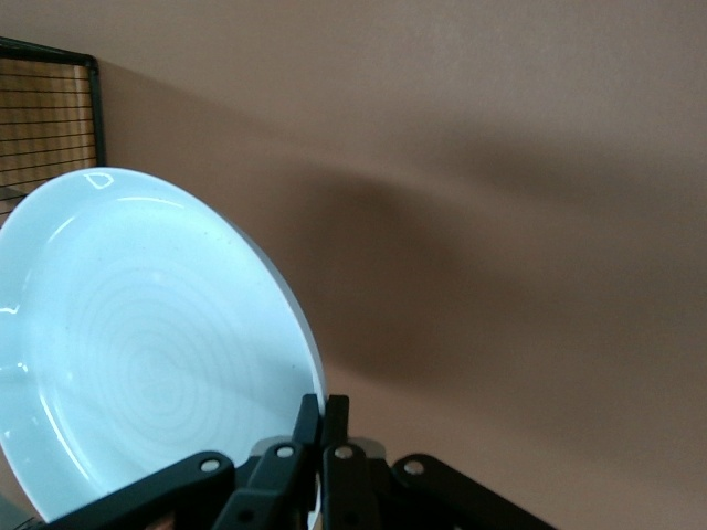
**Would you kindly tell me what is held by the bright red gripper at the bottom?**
The gripper is actually black, and it is holding a plate.

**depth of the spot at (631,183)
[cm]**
around 30.5 cm

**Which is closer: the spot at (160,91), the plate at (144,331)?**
the plate at (144,331)

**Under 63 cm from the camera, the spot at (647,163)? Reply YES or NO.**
YES

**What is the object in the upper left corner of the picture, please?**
A black wire rack or basket

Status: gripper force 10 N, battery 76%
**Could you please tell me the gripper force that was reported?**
10 N

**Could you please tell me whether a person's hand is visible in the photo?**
No, there isn't.

